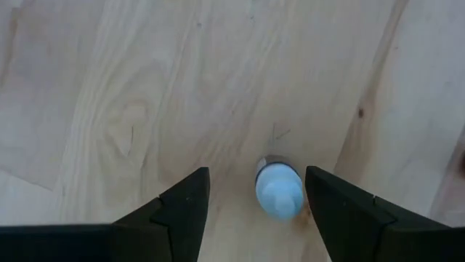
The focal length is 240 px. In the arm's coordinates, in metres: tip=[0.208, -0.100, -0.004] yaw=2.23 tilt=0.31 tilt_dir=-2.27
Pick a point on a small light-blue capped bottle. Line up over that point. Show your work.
Small light-blue capped bottle: pixel (278, 189)
Where the gripper would land: (256, 174)
Gap right in the image ≈ 0.007 m
Gap up in the image ≈ 0.001 m
Image right, in the arm's axes = (cos(yaw), sin(yaw)) = (cos(2.23), sin(2.23)) = (-0.612, 0.790)
Image up, in the arm's axes = (-sin(yaw), cos(yaw)) = (-0.790, -0.612)
Move = gap right · image right + gap up · image up = 0.007 · (-0.612, 0.790) + 0.001 · (-0.790, -0.612) = (-0.005, 0.005) m
Goal = tip + move = (0.208, -0.100) + (-0.005, 0.005) = (0.203, -0.095) m
Length of the move = √((-0.005)² + 0.005²) = 0.007 m
Lined up before the move (within 0.02 m)? 0.007 < 0.02, so yes
